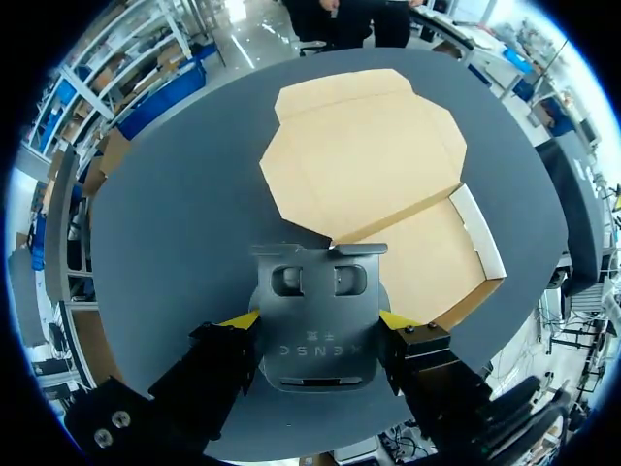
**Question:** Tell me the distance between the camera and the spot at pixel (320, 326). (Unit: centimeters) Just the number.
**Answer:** 9.7

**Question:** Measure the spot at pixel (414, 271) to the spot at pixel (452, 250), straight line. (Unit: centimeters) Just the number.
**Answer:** 6.8

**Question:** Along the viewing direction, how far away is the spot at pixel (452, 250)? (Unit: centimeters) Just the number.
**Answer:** 24.1

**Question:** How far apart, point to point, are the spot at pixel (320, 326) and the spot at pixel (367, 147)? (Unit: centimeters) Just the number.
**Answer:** 18.9

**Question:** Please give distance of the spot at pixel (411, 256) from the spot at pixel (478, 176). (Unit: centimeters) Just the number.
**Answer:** 20.6

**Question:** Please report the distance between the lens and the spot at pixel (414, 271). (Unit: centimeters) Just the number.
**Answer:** 24.0

